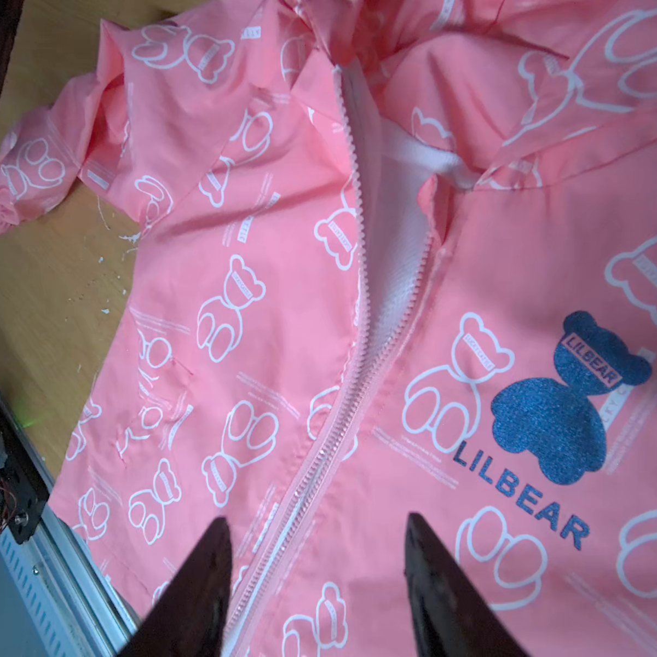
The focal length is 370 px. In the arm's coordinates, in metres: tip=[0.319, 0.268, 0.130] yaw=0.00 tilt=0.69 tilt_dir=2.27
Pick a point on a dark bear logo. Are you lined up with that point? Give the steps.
Dark bear logo: at (572, 399)
Spot straight below the gripper: (408, 436)
Error right in the picture ≈ 0.073 m
Error up in the picture ≈ 0.024 m
Picture right, in the arm's axes = (cos(yaw), sin(yaw)) = (cos(0.00), sin(0.00)) = (1.000, 0.000)
Picture up, in the arm's axes = (-sin(yaw), cos(yaw)) = (0.000, 1.000)
Move = error right × picture right + error up × picture up = 0.073 × (1.000, 0.000) + 0.024 × (0.000, 1.000) = (0.073, 0.024) m
Target = tip + move = (0.319, 0.268) + (0.073, 0.024) = (0.392, 0.292) m
Distance to move = √(0.073² + 0.024²) = 0.077 m
Lined up (within 0.02 m)? 0.077 ≥ 0.02, so no
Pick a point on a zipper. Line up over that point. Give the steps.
Zipper: at (345, 432)
Spot straight below the gripper: (408, 436)
Error right in the picture ≈ -0.036 m
Error up in the picture ≈ -0.002 m
Picture right, in the arm's axes = (cos(yaw), sin(yaw)) = (cos(0.00), sin(0.00)) = (1.000, 0.000)
Picture up, in the arm's axes = (-sin(yaw), cos(yaw)) = (0.000, 1.000)
Move = error right × picture right + error up × picture up = -0.036 × (1.000, 0.000) + (-0.002) × (0.000, 1.000) = (-0.036, -0.002) m
Target = tip + move = (0.319, 0.268) + (-0.036, -0.002) = (0.283, 0.266) m
Distance to move = √((-0.036)² + (-0.002)²) = 0.036 m
Lined up already (within 0.02 m)? 0.036 ≥ 0.02, so no
